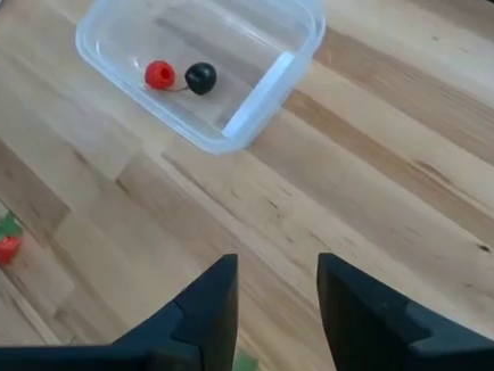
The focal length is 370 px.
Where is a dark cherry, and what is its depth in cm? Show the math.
Position in the image: (200, 74)
Opposite edges: (190, 89), (212, 66)
Apparent span = √((212 - 190)² + (89 - 66)²) = 32 px
Real span ≈ 2.5 cm
Distance from the camera = focal length · real span / apparent span = 370 · 2.5 / 32 = 28.9 cm
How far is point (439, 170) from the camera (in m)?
0.250
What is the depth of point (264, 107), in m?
0.293
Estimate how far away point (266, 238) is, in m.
0.275
